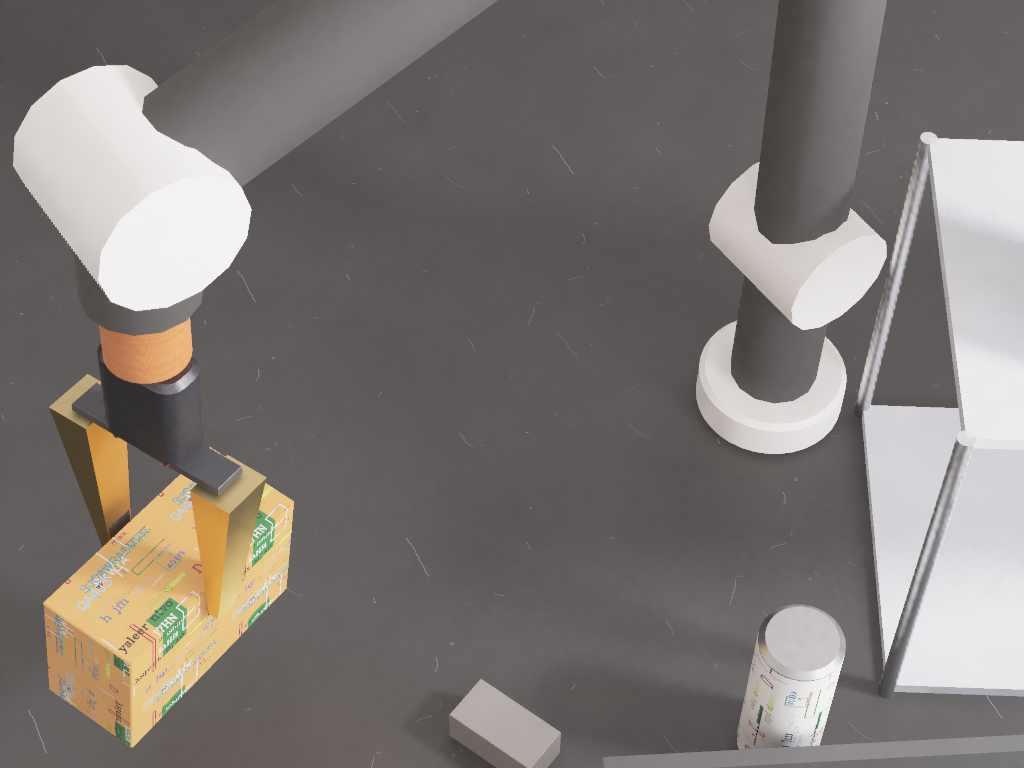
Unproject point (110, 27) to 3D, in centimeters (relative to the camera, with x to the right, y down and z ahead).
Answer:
(-33.9, -30.1, 176.1)

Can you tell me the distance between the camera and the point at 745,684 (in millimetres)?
1385

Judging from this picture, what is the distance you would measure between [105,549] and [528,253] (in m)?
0.52

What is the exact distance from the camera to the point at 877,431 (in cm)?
150.3

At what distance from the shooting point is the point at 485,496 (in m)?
1.47

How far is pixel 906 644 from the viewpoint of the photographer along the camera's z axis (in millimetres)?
1325

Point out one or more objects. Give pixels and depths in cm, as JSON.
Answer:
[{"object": "block", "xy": [503, 730], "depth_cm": 132.9}, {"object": "box", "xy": [155, 612], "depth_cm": 117.3}]

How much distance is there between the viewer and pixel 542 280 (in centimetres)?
159.7

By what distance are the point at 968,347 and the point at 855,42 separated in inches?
7.41

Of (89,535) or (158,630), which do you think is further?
(89,535)

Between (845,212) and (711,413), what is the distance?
21.6cm

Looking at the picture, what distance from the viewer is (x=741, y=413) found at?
4.851 ft

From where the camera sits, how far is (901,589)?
1.42m

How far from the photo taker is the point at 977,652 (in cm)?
139.2

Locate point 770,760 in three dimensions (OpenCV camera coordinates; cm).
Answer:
(15.7, 22.9, 126.8)

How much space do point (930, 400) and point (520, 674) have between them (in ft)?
1.25

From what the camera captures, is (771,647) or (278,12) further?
(771,647)

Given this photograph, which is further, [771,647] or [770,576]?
[770,576]
